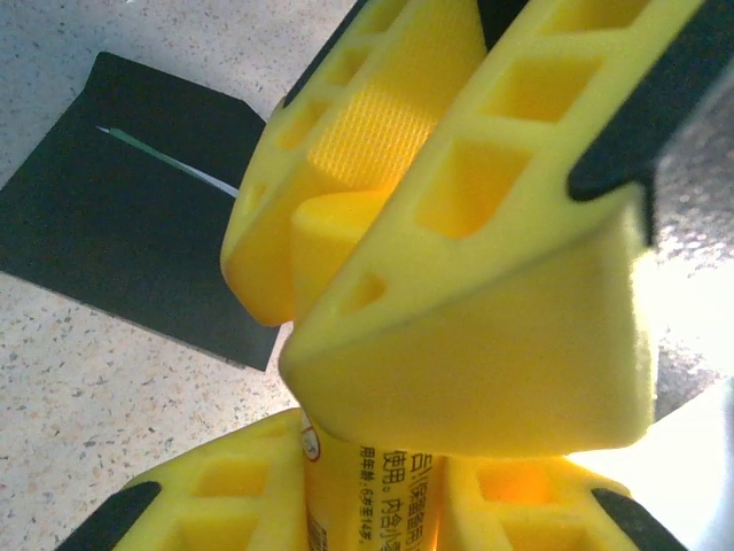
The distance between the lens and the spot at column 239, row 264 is 2.7 in.
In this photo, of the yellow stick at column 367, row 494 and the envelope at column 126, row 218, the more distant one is the envelope.
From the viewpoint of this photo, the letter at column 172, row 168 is 11.8 in away.
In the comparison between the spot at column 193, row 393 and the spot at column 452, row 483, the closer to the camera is the spot at column 452, row 483.
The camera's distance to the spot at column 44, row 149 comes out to 10.3 in.
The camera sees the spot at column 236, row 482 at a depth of 2.9 in.
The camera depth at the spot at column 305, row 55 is 16.0 in.
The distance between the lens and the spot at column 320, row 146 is 2.7 in.
